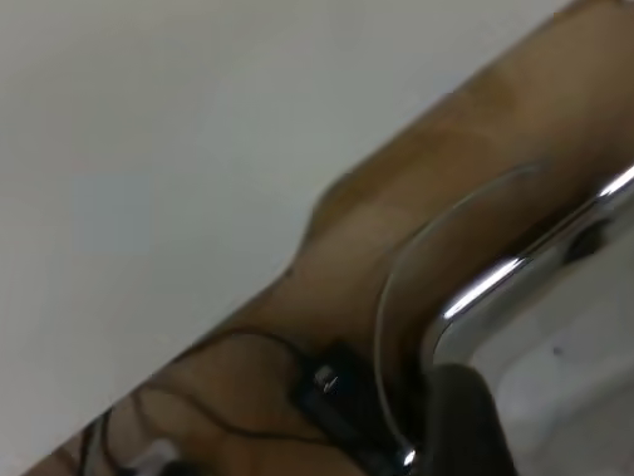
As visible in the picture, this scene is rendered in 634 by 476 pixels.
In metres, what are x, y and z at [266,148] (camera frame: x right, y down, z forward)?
(-0.030, -0.053, 0.452)

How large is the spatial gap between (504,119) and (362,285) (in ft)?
1.215

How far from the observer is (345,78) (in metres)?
0.453

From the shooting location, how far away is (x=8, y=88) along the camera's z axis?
1.475 ft

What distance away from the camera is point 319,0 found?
0.453 m

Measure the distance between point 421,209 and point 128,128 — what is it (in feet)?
2.320

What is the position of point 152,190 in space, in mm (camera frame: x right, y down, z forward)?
(-96, -28, 450)

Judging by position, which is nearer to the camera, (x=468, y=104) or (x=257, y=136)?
(x=257, y=136)

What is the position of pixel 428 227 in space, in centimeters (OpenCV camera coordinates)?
(16.1, -1.4, 110.3)

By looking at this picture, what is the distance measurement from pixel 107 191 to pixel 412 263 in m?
0.705

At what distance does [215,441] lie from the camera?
105.0 cm

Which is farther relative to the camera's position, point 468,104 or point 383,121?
point 468,104

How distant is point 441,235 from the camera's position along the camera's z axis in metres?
1.113

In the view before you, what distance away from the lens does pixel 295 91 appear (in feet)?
1.485

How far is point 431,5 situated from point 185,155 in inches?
6.65

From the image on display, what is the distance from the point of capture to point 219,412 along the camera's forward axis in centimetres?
105.0

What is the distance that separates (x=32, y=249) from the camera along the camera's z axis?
448 mm

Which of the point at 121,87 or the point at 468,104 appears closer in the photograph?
the point at 121,87

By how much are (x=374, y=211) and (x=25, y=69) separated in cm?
69.8

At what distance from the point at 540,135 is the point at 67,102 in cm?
90.6

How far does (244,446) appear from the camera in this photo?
3.453 ft
